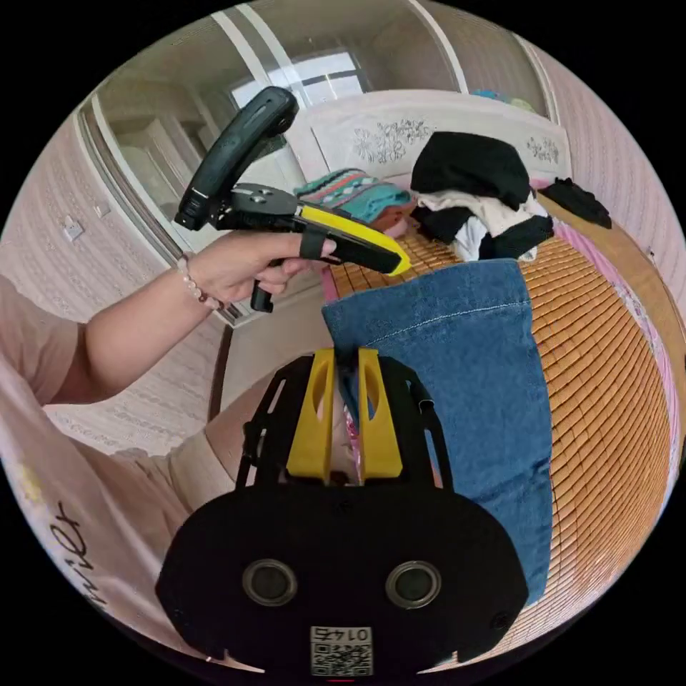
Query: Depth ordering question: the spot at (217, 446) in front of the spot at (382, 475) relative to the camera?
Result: No.
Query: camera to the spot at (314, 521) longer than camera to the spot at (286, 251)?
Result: No.
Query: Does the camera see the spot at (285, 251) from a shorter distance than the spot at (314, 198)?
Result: Yes.
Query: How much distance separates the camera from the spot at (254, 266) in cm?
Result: About 14.4 centimeters from the camera.
